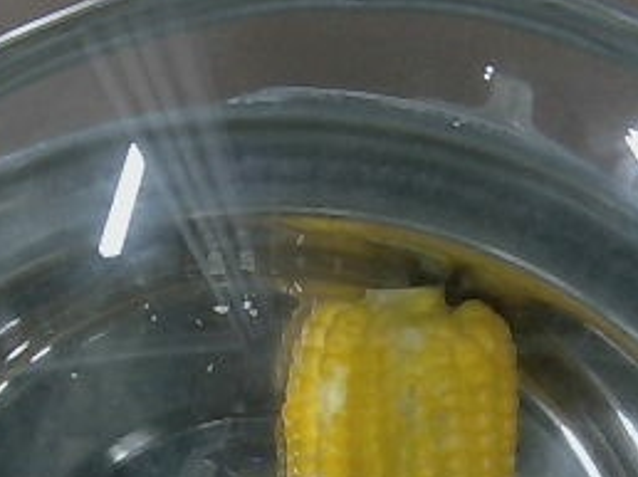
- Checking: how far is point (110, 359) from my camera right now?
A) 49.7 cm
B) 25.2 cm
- B)
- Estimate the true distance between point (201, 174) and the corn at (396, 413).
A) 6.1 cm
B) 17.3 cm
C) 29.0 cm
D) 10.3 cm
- A)
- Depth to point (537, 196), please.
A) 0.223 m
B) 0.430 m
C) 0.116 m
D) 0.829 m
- A)
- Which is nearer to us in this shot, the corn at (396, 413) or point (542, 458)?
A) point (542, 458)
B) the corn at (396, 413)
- B)
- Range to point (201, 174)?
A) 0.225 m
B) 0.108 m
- A)
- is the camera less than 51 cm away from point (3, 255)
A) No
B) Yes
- B)
